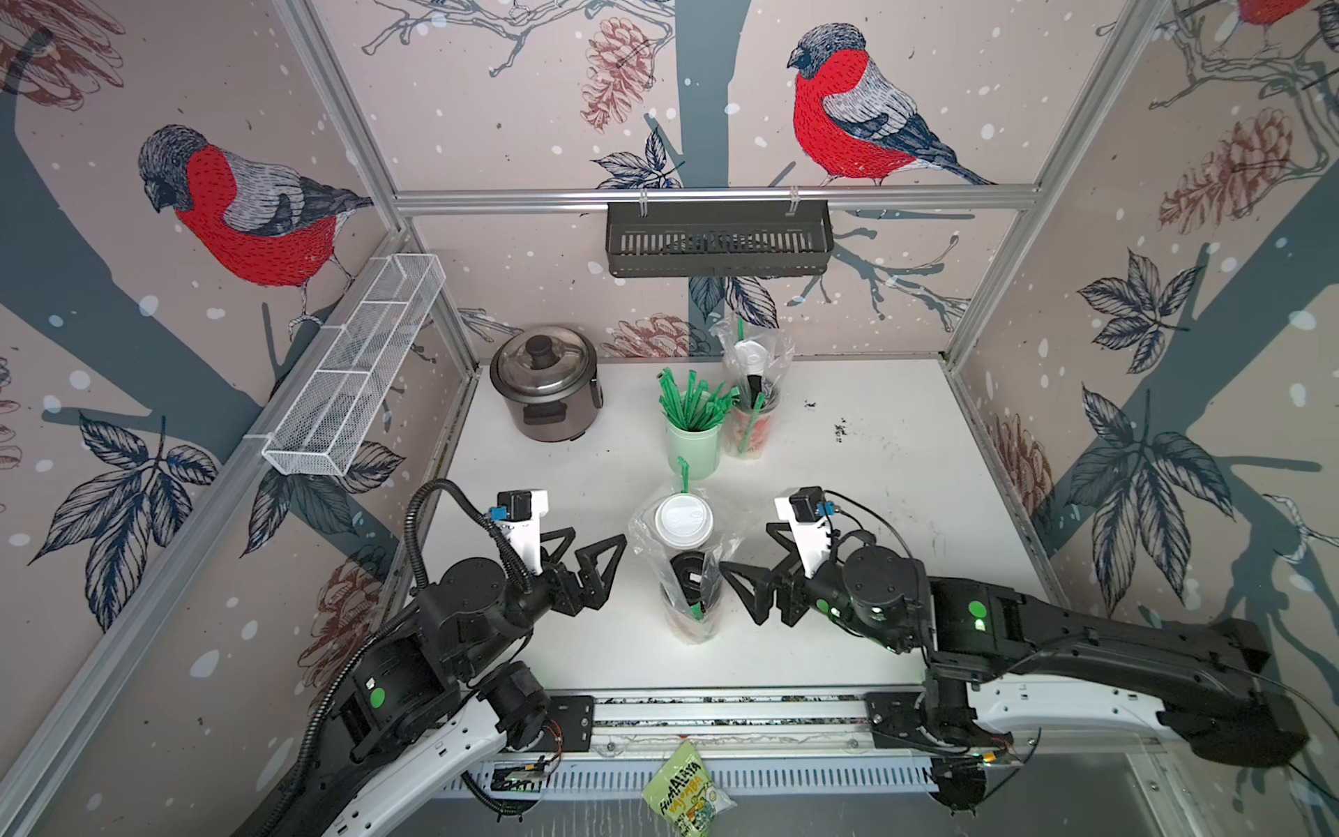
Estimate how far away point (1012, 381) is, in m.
1.113
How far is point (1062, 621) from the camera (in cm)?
47.0
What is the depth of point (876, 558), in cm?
47.3
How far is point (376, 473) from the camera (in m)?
0.930
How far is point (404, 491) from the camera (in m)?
1.034
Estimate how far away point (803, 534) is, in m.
0.549
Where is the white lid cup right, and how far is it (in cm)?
(754, 354), 99.6 cm
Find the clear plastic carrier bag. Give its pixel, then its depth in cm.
(757, 356), 99.2 cm
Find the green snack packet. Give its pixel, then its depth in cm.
(682, 786), 69.5 cm
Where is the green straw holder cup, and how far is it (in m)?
(700, 450), 0.924 m
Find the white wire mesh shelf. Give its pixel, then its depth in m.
(397, 288), 0.931 m
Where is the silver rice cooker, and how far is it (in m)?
(549, 383), 0.944 m
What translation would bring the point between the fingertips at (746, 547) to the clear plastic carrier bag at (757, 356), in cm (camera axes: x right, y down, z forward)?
6.3, -27.3, 35.1
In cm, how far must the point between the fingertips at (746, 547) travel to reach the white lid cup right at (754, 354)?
45.5
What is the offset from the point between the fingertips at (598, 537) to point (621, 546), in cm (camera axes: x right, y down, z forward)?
3.4, 0.0, -4.0
